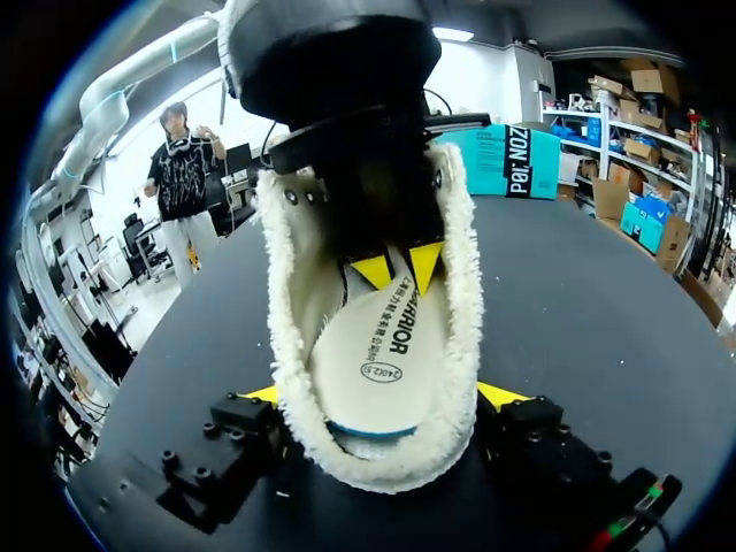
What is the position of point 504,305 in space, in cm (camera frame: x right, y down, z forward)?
(8.7, 0.8, 16.1)

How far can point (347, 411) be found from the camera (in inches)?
3.01

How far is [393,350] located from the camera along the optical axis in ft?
0.327

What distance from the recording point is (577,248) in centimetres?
22.6

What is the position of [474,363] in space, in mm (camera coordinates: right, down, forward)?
(30, 23, 74)

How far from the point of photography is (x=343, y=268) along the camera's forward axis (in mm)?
145

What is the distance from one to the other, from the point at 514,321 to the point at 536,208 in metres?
0.326

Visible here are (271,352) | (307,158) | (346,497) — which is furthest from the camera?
(271,352)

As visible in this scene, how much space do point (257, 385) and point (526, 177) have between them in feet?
1.699

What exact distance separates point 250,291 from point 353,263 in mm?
133

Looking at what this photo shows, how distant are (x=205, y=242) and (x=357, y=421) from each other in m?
1.891

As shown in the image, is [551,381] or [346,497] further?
[551,381]

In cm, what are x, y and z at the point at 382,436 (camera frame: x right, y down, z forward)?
(-0.1, 4.7, 7.0)

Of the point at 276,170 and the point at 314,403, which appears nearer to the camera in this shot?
the point at 314,403

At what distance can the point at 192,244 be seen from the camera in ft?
4.312

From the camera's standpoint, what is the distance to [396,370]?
91 mm

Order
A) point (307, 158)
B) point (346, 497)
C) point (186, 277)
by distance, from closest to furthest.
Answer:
point (346, 497), point (307, 158), point (186, 277)

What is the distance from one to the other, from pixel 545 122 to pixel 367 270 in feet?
12.490

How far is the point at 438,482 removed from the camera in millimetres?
76

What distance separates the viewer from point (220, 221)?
190.1cm

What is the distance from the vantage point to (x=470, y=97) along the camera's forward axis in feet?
7.514

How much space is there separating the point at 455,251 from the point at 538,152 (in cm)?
44.9

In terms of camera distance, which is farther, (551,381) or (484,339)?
(484,339)
